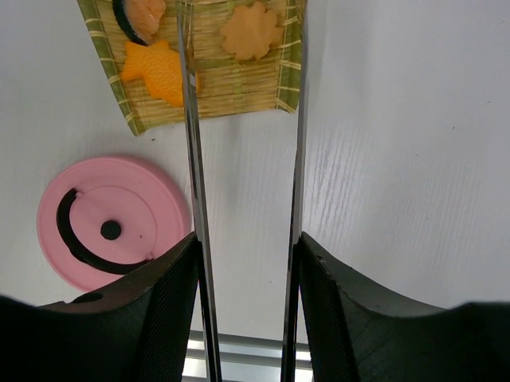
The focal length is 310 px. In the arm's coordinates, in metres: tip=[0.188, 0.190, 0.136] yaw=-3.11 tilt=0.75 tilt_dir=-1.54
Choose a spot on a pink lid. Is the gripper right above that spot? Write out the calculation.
Pink lid: at (121, 208)
Spot straight below the gripper: (247, 199)
Offset right in the picture ≈ -0.104 m
Offset up in the picture ≈ -0.007 m
Picture right, in the arm's axes = (cos(yaw), sin(yaw)) = (cos(-3.11), sin(-3.11)) = (-1.000, -0.032)
Picture up, in the arm's axes = (-sin(yaw), cos(yaw)) = (0.032, -1.000)
Move = offset right × picture right + offset up × picture up = -0.104 × (-1.000, -0.032) + (-0.007) × (0.032, -1.000) = (0.104, 0.010) m
Target = tip + move = (0.188, 0.190) + (0.104, 0.010) = (0.292, 0.200) m
Distance to move = √(0.104² + 0.010²) = 0.104 m
Lined up (within 0.02 m)? 0.104 ≥ 0.02, so no
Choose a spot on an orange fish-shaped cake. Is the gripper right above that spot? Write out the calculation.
Orange fish-shaped cake: at (154, 63)
Spot straight below the gripper: (247, 199)
Offset right in the picture ≈ -0.066 m
Offset up in the picture ≈ 0.102 m
Picture right, in the arm's axes = (cos(yaw), sin(yaw)) = (cos(-3.11), sin(-3.11)) = (-1.000, -0.032)
Picture up, in the arm's axes = (-sin(yaw), cos(yaw)) = (0.032, -1.000)
Move = offset right × picture right + offset up × picture up = -0.066 × (-1.000, -0.032) + 0.102 × (0.032, -1.000) = (0.069, -0.100) m
Target = tip + move = (0.188, 0.190) + (0.069, -0.100) = (0.257, 0.090) m
Distance to move = √(0.069² + (-0.100)²) = 0.121 m
Lined up (within 0.02 m)? 0.121 ≥ 0.02, so no
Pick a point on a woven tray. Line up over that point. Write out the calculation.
Woven tray: at (236, 87)
Spot straight below the gripper: (247, 199)
Offset right in the picture ≈ -0.009 m
Offset up in the picture ≈ 0.089 m
Picture right, in the arm's axes = (cos(yaw), sin(yaw)) = (cos(-3.11), sin(-3.11)) = (-1.000, -0.032)
Picture up, in the arm's axes = (-sin(yaw), cos(yaw)) = (0.032, -1.000)
Move = offset right × picture right + offset up × picture up = -0.009 × (-1.000, -0.032) + 0.089 × (0.032, -1.000) = (0.012, -0.089) m
Target = tip + move = (0.188, 0.190) + (0.012, -0.089) = (0.200, 0.101) m
Distance to move = √(0.012² + (-0.089)²) = 0.090 m
Already lined up (within 0.02 m)? 0.090 ≥ 0.02, so no
